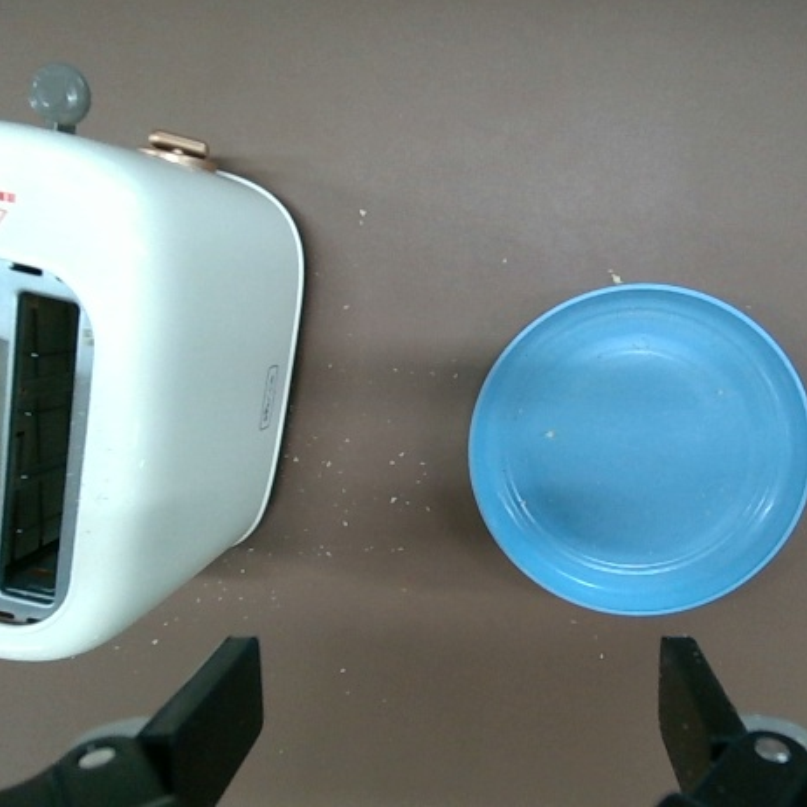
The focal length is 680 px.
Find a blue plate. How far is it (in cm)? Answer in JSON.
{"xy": [641, 439], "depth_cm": 41.0}
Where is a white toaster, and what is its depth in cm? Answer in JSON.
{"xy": [121, 283], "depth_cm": 25.6}
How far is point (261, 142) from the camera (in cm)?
39.8
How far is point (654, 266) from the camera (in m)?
0.397
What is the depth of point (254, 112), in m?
0.396
